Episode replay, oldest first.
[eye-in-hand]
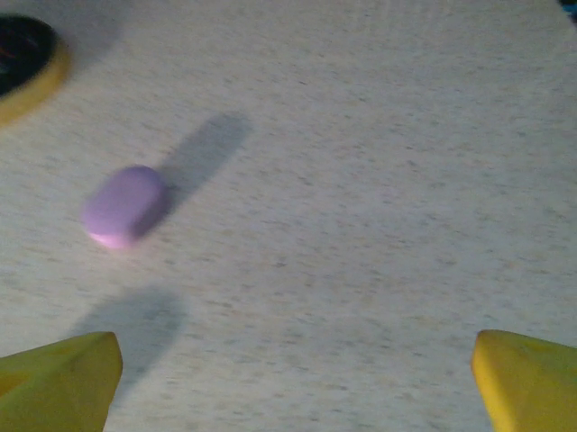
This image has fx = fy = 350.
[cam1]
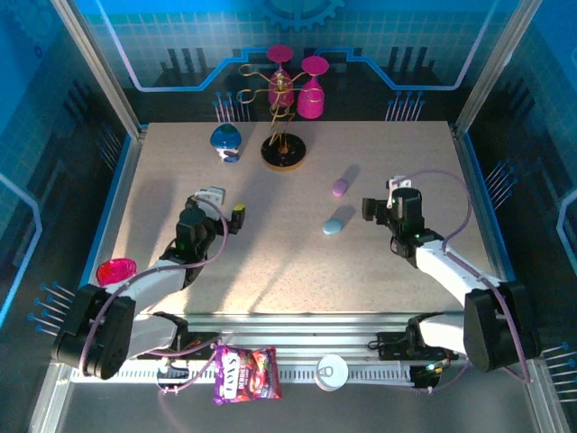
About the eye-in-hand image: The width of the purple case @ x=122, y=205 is 0.057 metres.
